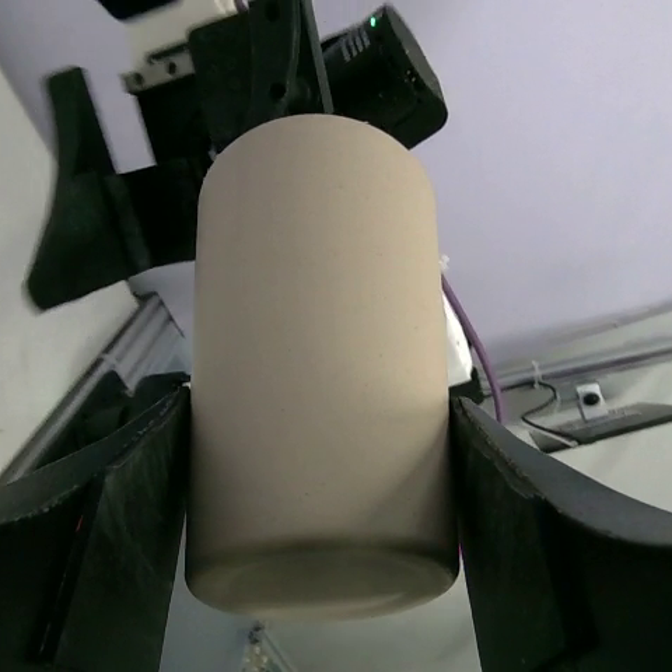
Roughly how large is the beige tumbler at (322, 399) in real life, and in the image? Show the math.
Actual size ≈ 12.8 cm
Edges: (322, 115), (322, 618)
Size in the image = 618 - 115 = 503 px
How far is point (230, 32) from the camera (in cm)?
23.1
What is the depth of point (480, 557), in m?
0.10
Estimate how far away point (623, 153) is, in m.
0.73
